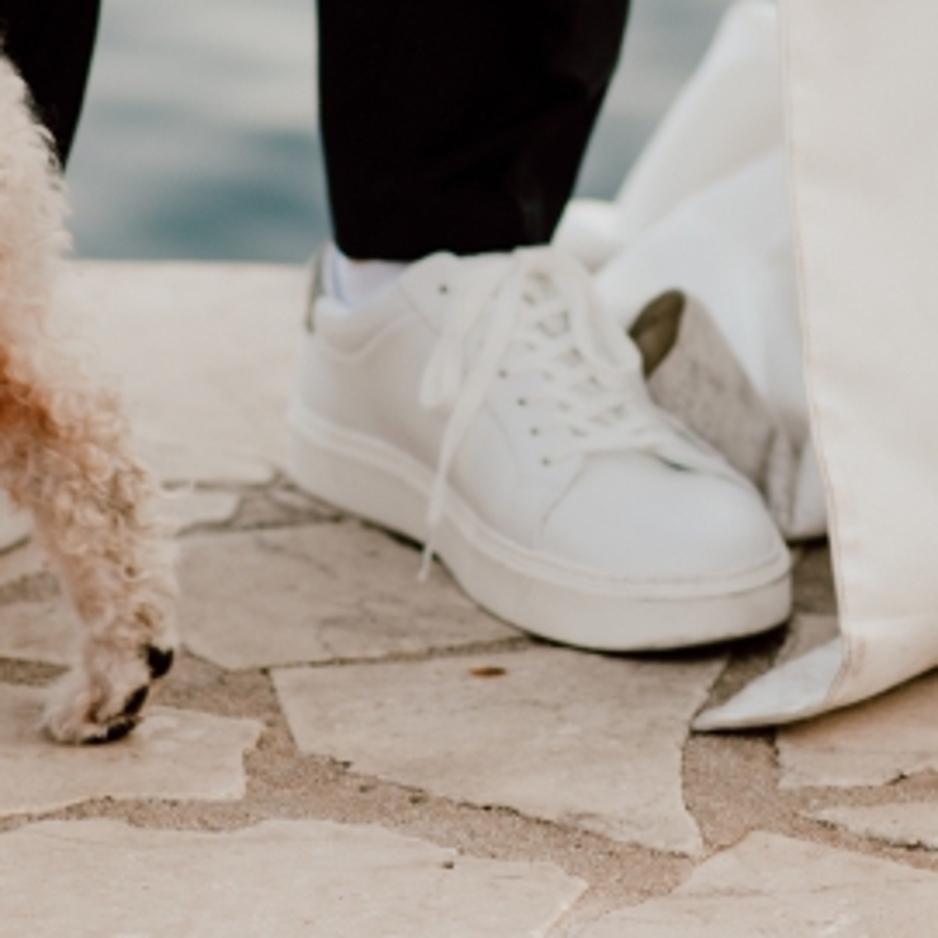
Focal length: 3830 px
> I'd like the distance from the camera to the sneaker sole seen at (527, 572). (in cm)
approximately 196.7cm
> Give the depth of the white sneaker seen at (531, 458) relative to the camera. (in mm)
approximately 1998mm
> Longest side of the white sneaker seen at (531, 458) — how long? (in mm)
approximately 296mm
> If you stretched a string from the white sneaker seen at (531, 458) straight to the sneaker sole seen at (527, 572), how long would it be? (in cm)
approximately 6.3cm
